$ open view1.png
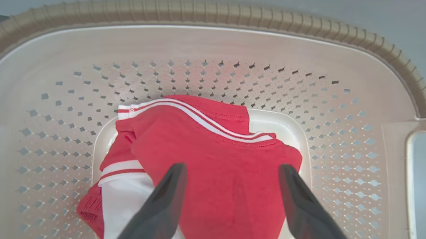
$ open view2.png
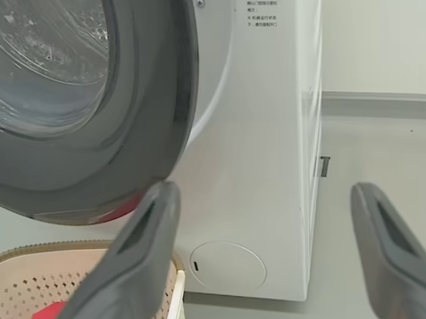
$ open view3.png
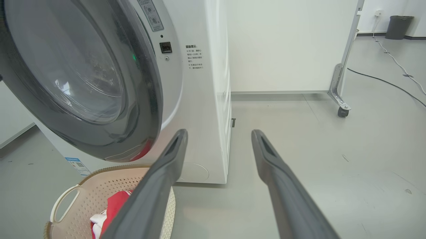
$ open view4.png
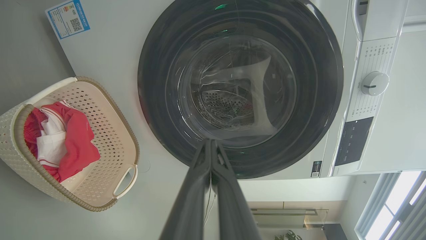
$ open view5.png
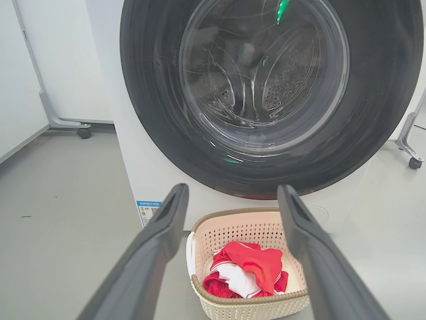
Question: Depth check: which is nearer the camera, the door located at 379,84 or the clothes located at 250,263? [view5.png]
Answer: door

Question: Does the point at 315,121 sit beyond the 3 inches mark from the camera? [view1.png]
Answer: yes

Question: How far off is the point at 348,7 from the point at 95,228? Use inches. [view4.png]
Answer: 32.6

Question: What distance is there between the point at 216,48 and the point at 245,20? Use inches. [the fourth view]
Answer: 3.4

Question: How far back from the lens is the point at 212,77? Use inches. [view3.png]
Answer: 13.3

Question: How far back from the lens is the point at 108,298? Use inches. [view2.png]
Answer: 2.9

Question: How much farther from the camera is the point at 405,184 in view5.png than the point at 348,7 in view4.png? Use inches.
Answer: 23.7

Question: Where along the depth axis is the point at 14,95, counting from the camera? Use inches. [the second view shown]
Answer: 22.0

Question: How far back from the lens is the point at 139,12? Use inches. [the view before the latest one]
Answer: 13.5

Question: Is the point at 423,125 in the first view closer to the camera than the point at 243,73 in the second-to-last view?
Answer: yes

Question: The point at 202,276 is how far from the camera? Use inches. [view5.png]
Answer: 20.0

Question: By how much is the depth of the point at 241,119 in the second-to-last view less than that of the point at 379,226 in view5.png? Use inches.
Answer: 8.7

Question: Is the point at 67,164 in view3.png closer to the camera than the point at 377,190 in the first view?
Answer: no

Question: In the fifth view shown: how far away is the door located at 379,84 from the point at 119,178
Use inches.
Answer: 35.2

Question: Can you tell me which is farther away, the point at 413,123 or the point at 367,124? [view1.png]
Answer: point at 367,124

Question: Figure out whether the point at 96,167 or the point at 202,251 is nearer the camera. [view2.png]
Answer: point at 96,167

